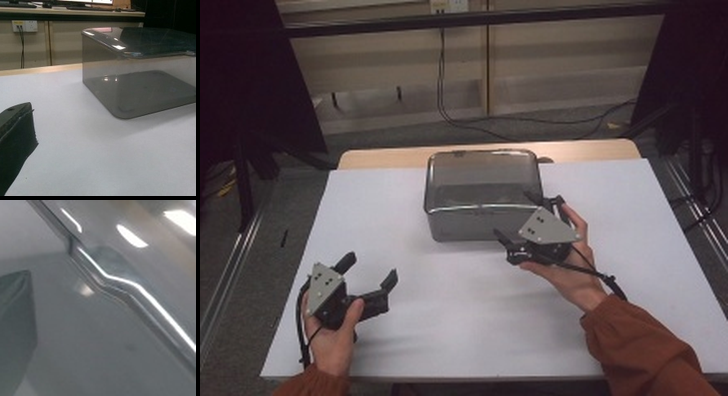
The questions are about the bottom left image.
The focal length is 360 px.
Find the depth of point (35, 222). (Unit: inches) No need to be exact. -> Approximately 7 in.
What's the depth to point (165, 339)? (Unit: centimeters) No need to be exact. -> Approximately 14 cm.
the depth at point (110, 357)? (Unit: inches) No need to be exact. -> Approximately 6 in.
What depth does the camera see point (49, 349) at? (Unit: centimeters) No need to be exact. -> Approximately 20 cm.
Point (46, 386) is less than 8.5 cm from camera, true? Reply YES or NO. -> NO.
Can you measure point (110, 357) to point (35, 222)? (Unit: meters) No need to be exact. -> Approximately 0.08 m.
